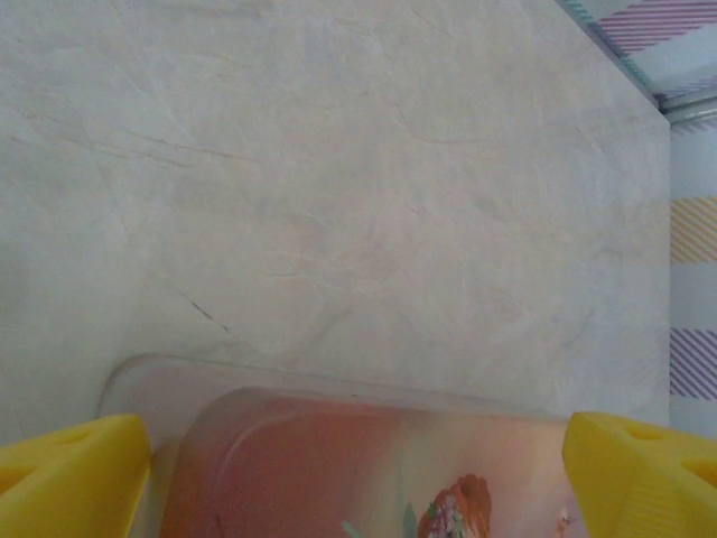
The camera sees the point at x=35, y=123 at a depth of 12.6 centimetres.
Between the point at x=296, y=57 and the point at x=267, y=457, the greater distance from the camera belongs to the point at x=296, y=57.
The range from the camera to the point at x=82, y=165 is 13.3 centimetres.
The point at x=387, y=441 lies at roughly 9.7 centimetres from the camera.
